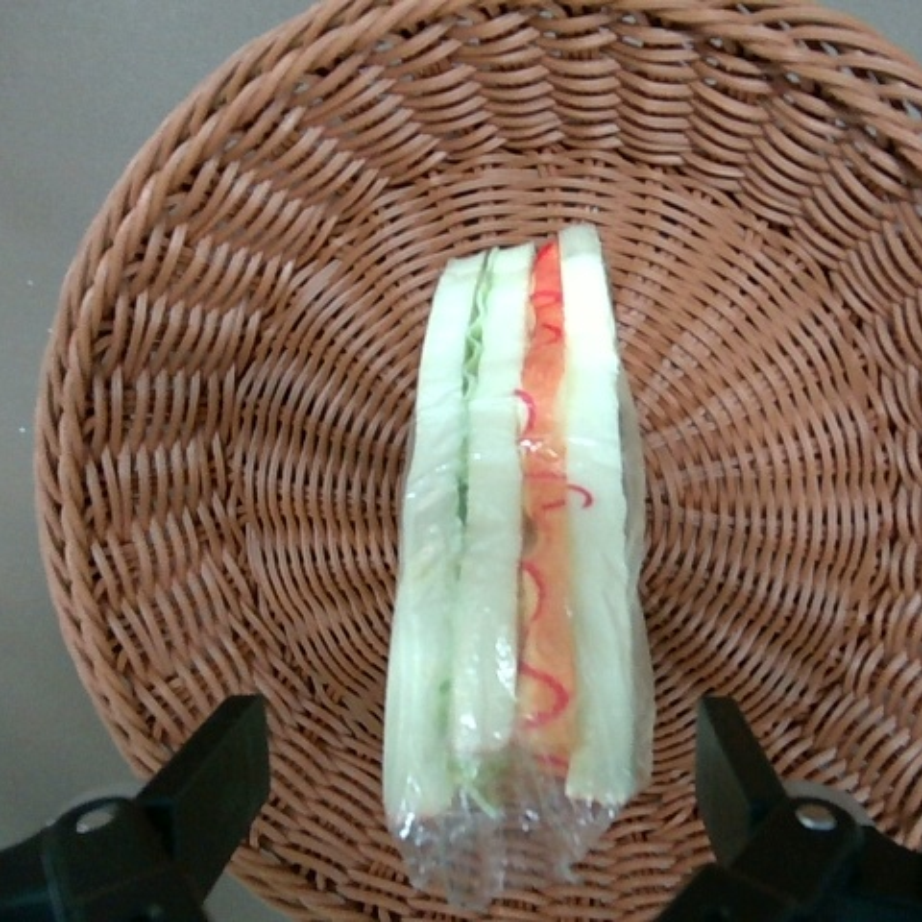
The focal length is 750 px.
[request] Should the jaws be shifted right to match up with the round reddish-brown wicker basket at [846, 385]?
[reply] yes
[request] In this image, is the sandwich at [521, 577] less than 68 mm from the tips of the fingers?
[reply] yes
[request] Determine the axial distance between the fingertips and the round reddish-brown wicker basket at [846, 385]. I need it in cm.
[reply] 7.6 cm
